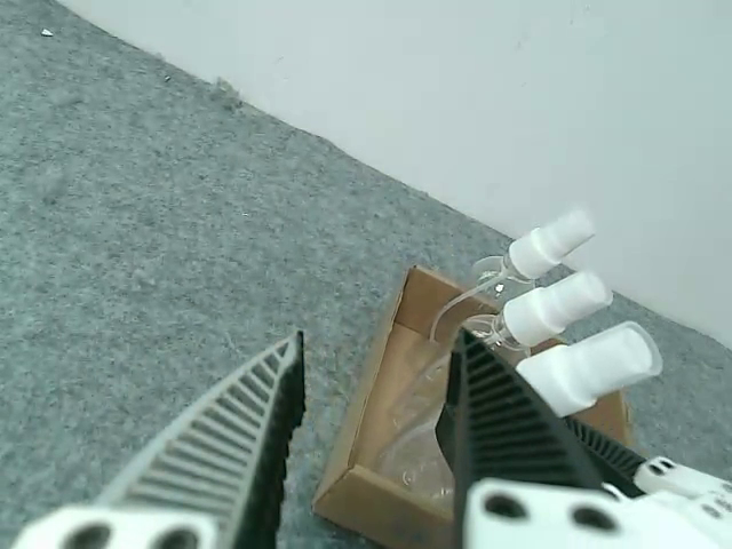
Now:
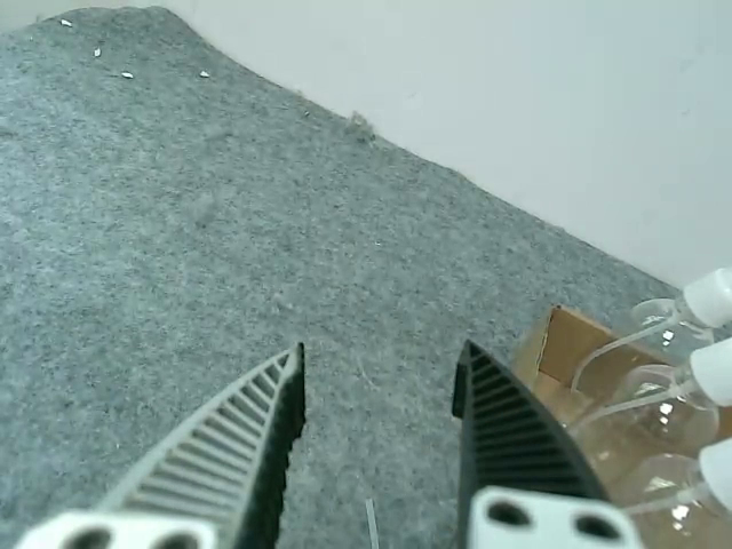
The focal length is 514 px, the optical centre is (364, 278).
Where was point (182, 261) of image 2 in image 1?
[29, 241]
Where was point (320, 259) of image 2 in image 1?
[185, 232]
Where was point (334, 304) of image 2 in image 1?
[200, 277]
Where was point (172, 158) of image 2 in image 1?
[11, 128]
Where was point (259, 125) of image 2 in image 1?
[113, 90]
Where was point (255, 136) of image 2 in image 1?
[110, 103]
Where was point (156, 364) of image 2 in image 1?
[4, 351]
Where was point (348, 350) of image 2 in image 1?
[215, 321]
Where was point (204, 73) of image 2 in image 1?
[46, 32]
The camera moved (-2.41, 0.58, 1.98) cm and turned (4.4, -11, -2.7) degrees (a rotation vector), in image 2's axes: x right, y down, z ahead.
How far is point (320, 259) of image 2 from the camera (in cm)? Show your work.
Same point in image 1: (185, 232)
Lens distortion: small
Corrected for the turn = (185, 232) rotated by (-4.4, 11, 2.7) degrees = (292, 267)
Shift in x = 292 - 320 = -28 px
Pixels from centre = 292 - 364 = -72 px
Depth = (focal length × move right - pixels from centre × move ahead) / shift = (514 × (-2.41) - (-72) × 1.98) / (-28) = (-1238.74 - (-142.56)) / (-28) = -1096.18 / (-28) = 39.1 cm
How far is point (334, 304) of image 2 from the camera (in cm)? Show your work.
Same point in image 1: (200, 277)
Lens distortion: small
Corrected for the turn = (200, 277) rotated by (-4.4, 11, 2.7) degrees = (303, 311)
Shift in x = 303 - 334 = -31 px
Pixels from centre = 303 - 364 = -61 px
Depth = (focal length × move right - pixels from centre × move ahead) / shift = (514 × (-2.41) - (-61) × 1.98) / (-31) = (-1238.74 - (-120.78)) / (-31) = -1117.96 / (-31) = 36.1 cm
